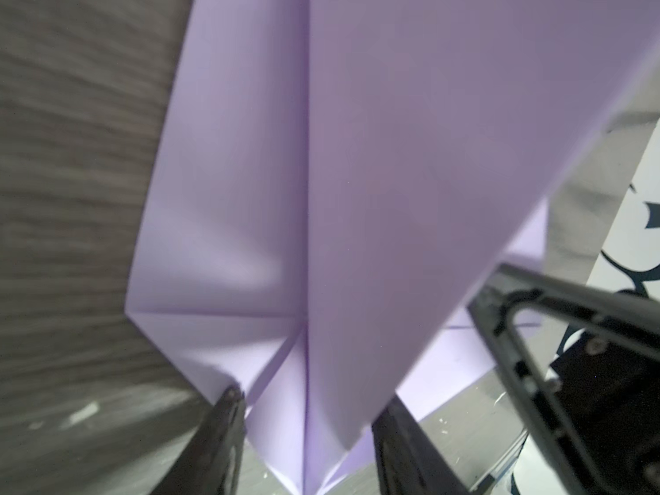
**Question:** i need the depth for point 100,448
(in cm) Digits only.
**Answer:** 7.3

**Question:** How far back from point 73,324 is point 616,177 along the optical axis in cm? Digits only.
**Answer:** 36.2

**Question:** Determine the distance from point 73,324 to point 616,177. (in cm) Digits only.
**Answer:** 57.3

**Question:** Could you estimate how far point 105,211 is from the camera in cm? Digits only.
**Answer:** 5.8

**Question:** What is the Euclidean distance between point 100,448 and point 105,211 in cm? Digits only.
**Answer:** 5.9

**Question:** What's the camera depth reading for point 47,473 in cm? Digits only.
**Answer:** 6.7

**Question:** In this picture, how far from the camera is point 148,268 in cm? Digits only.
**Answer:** 6.7

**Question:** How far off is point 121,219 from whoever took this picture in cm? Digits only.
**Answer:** 6.0

